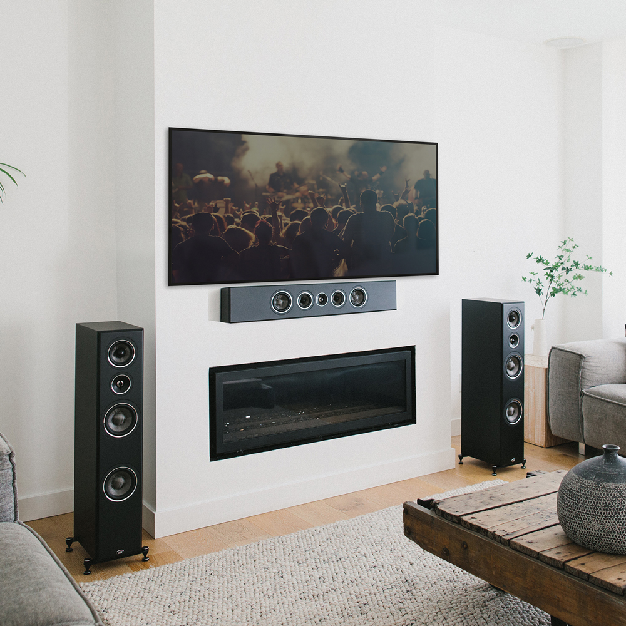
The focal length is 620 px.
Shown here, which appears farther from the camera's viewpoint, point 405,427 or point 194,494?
point 405,427

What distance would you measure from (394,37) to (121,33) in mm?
1369

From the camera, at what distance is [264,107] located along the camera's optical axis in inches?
113

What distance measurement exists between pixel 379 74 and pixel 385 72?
0.15 ft

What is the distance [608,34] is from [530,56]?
0.50m

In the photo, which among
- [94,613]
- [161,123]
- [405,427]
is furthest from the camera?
[405,427]

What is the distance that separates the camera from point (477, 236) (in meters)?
4.19

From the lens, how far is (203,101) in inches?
107

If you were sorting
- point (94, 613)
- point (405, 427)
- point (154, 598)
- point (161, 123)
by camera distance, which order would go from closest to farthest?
point (94, 613)
point (154, 598)
point (161, 123)
point (405, 427)

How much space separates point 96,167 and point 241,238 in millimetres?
808

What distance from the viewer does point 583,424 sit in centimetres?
350

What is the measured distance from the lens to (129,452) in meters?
2.44

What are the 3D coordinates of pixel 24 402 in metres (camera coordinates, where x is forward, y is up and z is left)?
(2.82, -0.41, 1.31)

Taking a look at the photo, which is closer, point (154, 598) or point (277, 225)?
point (154, 598)

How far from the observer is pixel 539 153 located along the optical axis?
4.50 metres

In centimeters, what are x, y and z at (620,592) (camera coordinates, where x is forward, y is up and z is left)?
(148, -66, -73)

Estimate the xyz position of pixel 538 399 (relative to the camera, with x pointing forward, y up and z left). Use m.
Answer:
(3.87, -0.54, -1.40)

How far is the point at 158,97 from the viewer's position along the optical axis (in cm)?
261

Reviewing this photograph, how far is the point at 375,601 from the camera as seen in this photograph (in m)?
2.17

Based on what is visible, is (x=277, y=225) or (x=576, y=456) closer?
(x=277, y=225)

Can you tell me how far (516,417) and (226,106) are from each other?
2256 mm

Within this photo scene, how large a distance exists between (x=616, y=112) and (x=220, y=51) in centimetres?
313

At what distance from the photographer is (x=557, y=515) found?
1.80 metres
